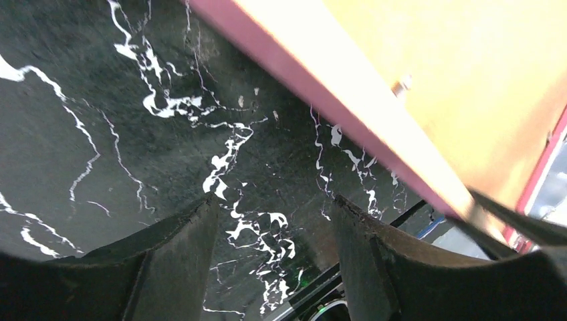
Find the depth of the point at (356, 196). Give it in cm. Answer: 30.1
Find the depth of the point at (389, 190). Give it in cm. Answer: 32.5
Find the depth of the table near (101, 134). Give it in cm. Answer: 15.1
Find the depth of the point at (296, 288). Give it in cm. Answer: 34.0
